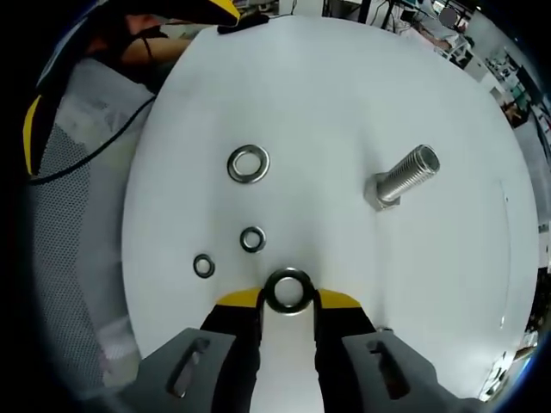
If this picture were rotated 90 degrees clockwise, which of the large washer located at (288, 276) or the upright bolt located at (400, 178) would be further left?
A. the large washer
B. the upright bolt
A
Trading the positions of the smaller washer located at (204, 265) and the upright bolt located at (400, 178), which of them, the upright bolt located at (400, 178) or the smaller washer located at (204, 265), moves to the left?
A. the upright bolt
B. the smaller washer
A
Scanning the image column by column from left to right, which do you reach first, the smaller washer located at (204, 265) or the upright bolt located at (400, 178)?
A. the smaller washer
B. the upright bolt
A
